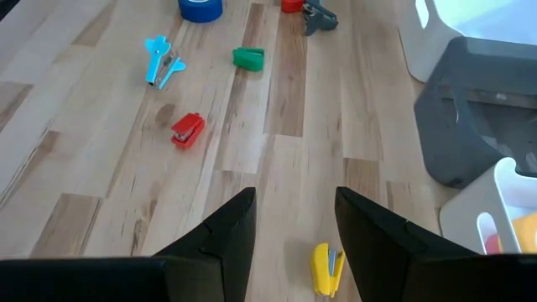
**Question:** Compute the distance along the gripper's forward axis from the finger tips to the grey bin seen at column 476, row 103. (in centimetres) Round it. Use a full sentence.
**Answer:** Counting only the direction the gripper points, the grey bin seen at column 476, row 103 is ahead of the jaw tips by 24 centimetres.

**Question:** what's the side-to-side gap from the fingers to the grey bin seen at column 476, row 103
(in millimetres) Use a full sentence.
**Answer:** The side offset from the fingertips to the grey bin seen at column 476, row 103 works out to 241 millimetres right.

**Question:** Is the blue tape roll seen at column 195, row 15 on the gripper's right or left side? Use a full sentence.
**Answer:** With respect to the fingers, the blue tape roll seen at column 195, row 15 is located on the left.

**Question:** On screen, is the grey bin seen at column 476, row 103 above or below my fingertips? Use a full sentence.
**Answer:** In the image, the grey bin seen at column 476, row 103 is above the fingertips.

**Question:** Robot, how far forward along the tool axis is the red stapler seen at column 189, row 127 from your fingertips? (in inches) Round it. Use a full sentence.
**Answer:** The approach depth from the fingertips to the red stapler seen at column 189, row 127 is about 7 inches.

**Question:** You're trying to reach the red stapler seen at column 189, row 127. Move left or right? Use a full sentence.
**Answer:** Relative to the end effector, the red stapler seen at column 189, row 127 falls on the left.

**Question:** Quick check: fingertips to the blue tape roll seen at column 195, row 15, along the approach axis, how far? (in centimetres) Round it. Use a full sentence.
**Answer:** In the gripper's forward direction, the gap from the tips to the blue tape roll seen at column 195, row 15 measures 31 centimetres.

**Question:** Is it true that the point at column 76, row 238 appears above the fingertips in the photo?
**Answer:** No.

